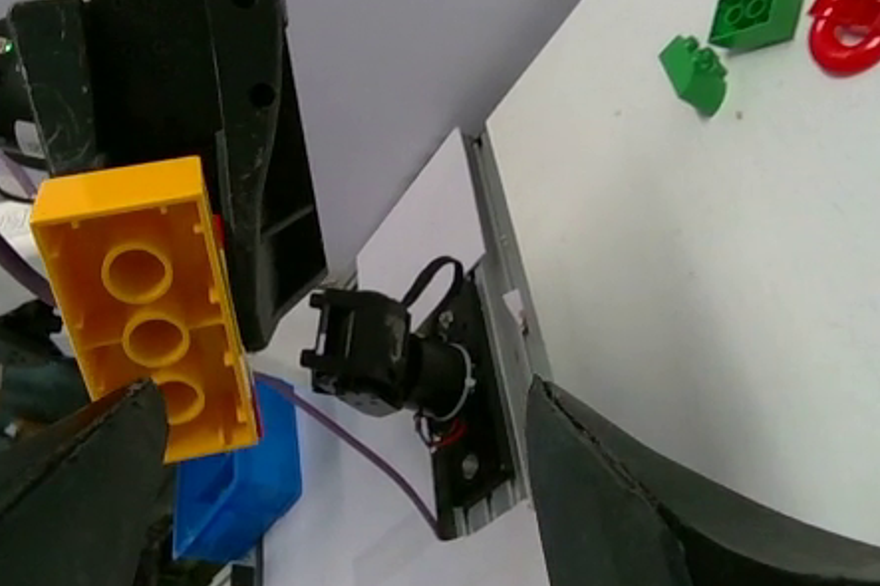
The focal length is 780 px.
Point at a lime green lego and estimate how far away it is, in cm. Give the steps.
Location: (757, 16)
Opposite edges: (714, 25), (801, 4)
Size in the image = √((801 - 714)² + (25 - 4)²) = 89 px
True size ≈ 5.2 cm
Distance = focal length · true size / size in the image = 780 · 5.2 / 89 = 45.6 cm
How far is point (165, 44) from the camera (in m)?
0.248
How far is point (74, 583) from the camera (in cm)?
10.4
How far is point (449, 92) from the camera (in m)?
0.803
